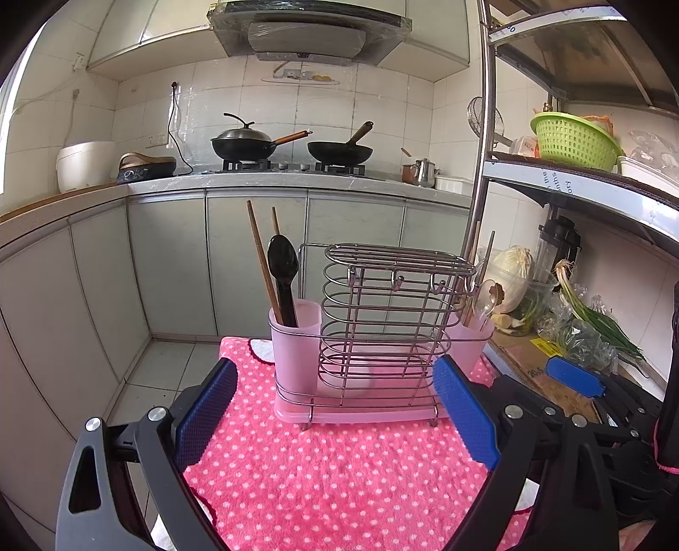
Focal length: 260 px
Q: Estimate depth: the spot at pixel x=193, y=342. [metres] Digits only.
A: 1.132
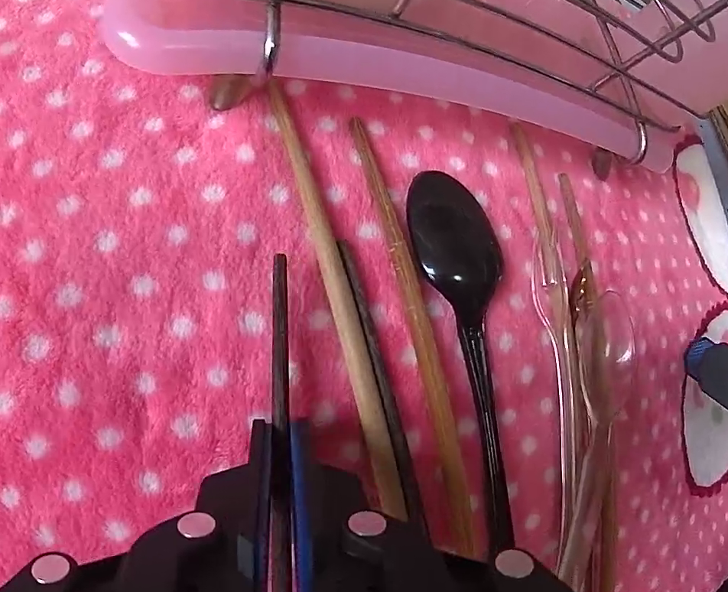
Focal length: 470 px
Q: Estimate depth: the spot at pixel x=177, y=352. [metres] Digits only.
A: 0.123
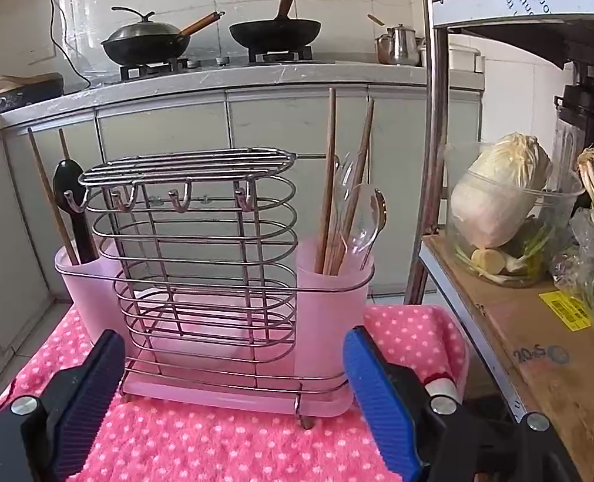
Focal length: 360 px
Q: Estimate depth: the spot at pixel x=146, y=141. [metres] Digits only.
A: 0.947
